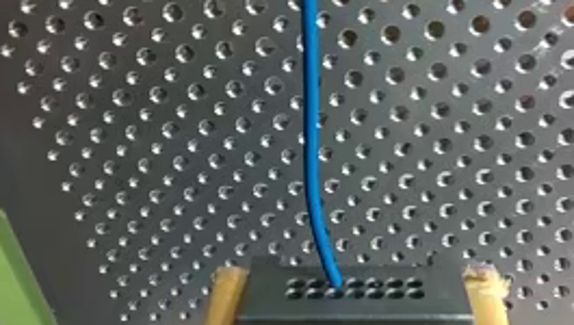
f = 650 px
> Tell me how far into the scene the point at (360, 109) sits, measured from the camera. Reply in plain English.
Close to 32.9 centimetres.
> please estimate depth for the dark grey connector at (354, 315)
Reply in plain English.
10.5 centimetres, roughly.
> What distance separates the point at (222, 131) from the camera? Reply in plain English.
34.4 centimetres, roughly.
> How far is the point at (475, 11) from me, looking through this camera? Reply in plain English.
It's roughly 28.9 centimetres from the lens.
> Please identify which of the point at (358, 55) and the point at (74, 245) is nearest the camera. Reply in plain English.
The point at (358, 55) is nearer the lens.
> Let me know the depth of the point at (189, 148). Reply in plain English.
Roughly 35.4 centimetres.
